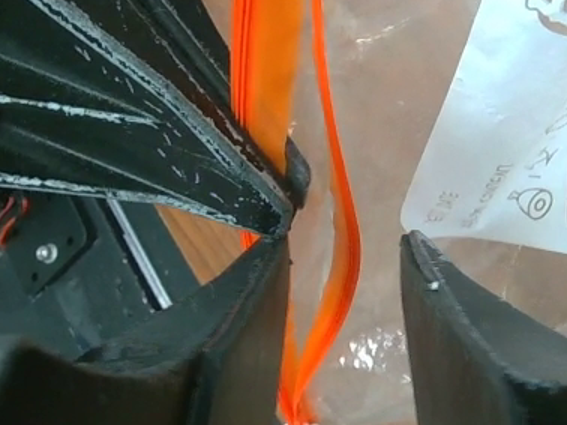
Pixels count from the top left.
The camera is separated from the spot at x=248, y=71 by 11.5 centimeters.
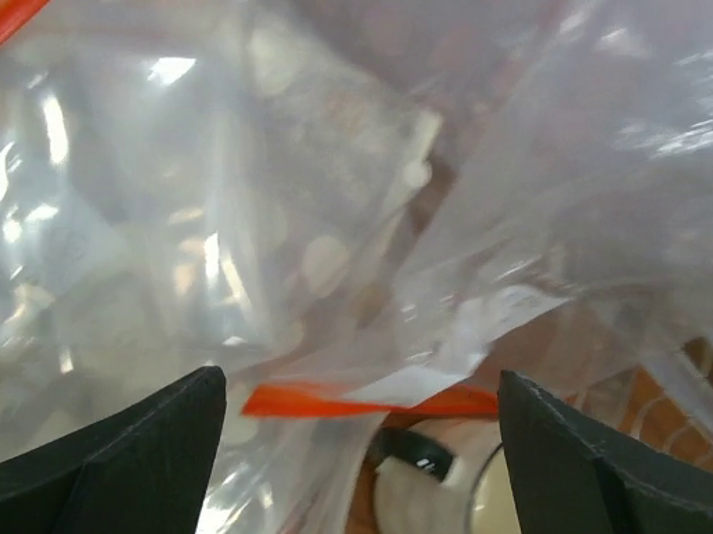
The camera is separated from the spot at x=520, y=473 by 11.4 centimeters.
